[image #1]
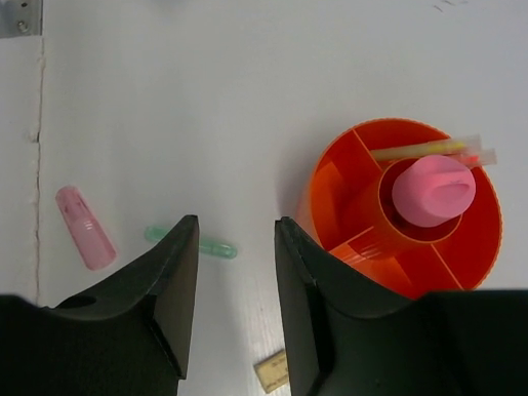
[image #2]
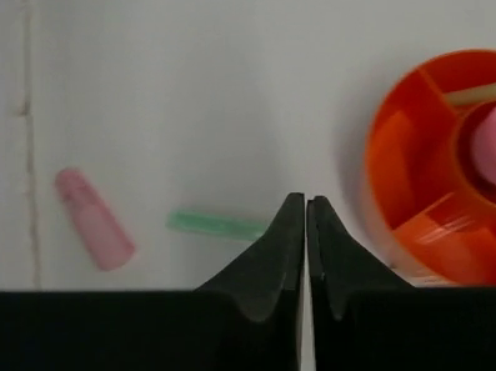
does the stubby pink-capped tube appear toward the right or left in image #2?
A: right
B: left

B

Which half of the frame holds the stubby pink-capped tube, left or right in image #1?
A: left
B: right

A

